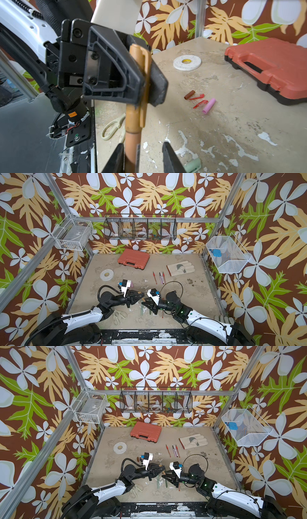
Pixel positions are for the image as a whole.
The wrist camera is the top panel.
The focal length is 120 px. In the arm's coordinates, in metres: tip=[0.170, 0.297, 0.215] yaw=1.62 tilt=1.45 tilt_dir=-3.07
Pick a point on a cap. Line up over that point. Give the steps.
Cap: at (135, 119)
Spot straight below the gripper: (140, 149)
Gap right in the image ≈ 0.003 m
Gap up in the image ≈ 0.002 m
Image right, in the arm's axes = (cos(yaw), sin(yaw)) = (cos(1.62), sin(1.62)) = (-0.049, 0.999)
Image up, in the arm's axes = (-sin(yaw), cos(yaw)) = (-0.999, -0.049)
Move = gap right * image right + gap up * image up = 0.003 * (-0.049, 0.999) + 0.002 * (-0.999, -0.049) = (-0.002, 0.003) m
New position = tip + move = (0.170, 0.297) + (-0.002, 0.003) = (0.168, 0.300) m
Length of the move = sqrt((-0.002)^2 + 0.003^2) = 0.004 m
Lined up before moving (within 0.02 m)? 0.004 < 0.02, so yes
